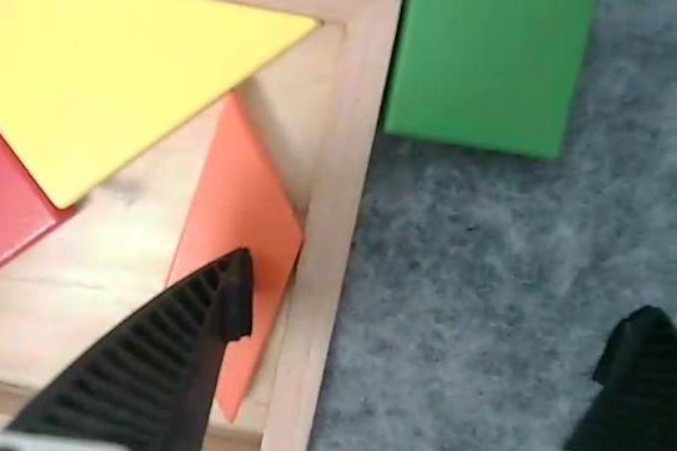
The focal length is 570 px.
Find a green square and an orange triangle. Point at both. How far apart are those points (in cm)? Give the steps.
Green square: pixel (490, 54), depth: about 11.3 cm
Orange triangle: pixel (246, 209), depth: about 13.5 cm
Difference across the image: about 5.9 cm
Depth difference = 13.5 - 11.3 = 2.2 cm
Straight-line distance = sqrt(difference across the image^2 + depth difference^2) = sqrt(5.9^2 + 2.2^2) = 6.3 cm
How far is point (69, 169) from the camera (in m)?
0.134
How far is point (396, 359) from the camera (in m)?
0.134
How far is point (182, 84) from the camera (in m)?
0.128
